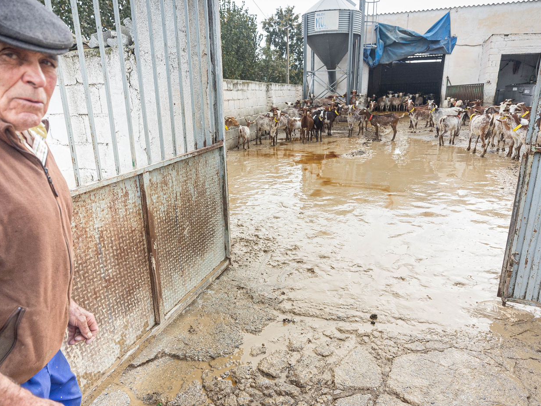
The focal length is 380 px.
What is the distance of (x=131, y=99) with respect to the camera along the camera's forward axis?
17.3ft

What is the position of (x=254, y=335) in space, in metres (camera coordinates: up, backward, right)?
(-1.19, -3.29, -0.14)

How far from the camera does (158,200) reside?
3.17 m

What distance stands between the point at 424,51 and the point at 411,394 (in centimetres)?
2179

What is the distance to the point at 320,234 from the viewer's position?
221 inches

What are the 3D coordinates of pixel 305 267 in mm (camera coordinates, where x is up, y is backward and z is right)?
(-801, -4544, 421)

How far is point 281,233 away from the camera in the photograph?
5.70 metres

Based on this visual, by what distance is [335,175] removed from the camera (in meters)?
9.47

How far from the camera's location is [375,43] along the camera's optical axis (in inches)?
883

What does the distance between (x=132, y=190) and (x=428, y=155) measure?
34.7 feet

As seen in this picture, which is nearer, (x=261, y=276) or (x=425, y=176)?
(x=261, y=276)

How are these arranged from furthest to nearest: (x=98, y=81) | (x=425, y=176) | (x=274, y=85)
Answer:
1. (x=274, y=85)
2. (x=425, y=176)
3. (x=98, y=81)

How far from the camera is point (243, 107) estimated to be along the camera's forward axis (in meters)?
14.4

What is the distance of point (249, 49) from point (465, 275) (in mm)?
22947

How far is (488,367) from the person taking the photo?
284 cm

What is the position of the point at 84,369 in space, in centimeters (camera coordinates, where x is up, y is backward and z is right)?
(-116, -252, -129)

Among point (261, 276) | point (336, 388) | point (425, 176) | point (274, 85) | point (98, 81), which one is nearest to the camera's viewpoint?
point (336, 388)

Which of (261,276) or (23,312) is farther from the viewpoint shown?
(261,276)

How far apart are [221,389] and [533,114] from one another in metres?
3.24

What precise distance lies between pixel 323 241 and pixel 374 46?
65.3 feet

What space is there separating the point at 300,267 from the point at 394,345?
1.65 metres

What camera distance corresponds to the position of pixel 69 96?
5.76 meters

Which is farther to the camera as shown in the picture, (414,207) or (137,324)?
(414,207)
